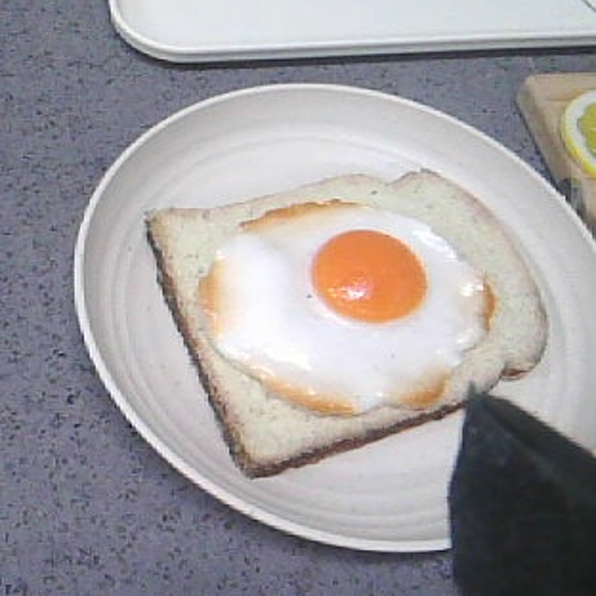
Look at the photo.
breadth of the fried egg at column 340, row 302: 9.0 cm
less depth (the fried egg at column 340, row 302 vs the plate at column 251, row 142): the fried egg
